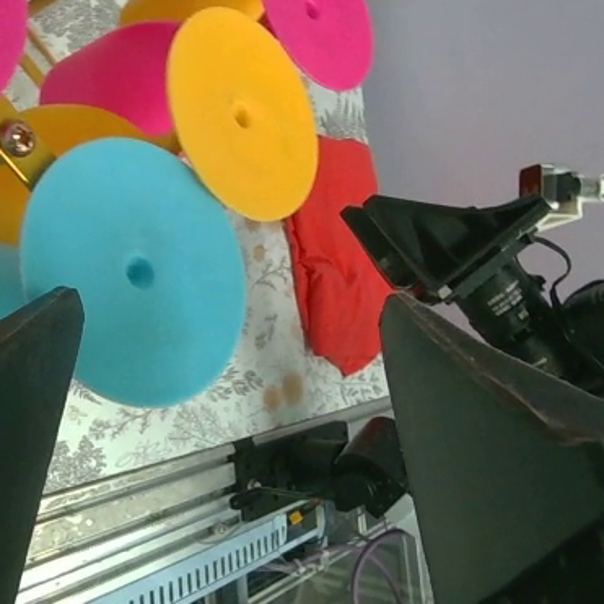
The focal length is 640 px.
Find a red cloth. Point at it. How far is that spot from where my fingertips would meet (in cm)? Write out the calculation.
Where the fingertips would meet: pixel (221, 301), depth ≈ 14.9 cm
Red cloth: pixel (341, 290), depth ≈ 78.8 cm
Forward = object depth - fingertip depth = 78.8 - 14.9 = 63.9 cm
Right of the fingertips ≈ 13.2 cm
Down from the fingertips ≈ 6.7 cm
Distance = sqrt(forward^2 + right^2 + down^2) = sqrt(63.9^2 + 13.2^2 + 6.7^2) = 65.6 cm
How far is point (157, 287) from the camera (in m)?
0.176
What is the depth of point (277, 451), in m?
0.684
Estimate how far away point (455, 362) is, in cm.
10.0
